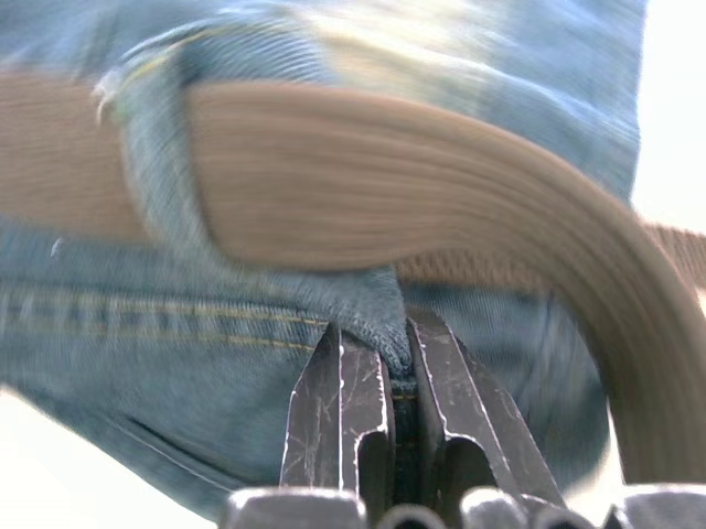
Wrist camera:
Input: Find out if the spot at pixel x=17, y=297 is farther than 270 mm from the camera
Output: no
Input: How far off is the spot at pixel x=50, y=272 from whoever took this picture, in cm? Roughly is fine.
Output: Approximately 12 cm.
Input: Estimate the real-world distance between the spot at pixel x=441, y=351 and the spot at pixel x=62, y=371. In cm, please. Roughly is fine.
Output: Approximately 10 cm.
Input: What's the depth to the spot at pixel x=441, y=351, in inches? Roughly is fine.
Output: Depth: 3 in.
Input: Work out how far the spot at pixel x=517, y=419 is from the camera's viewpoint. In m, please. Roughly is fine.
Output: It's about 0.06 m away.
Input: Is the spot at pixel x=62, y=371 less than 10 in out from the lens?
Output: yes
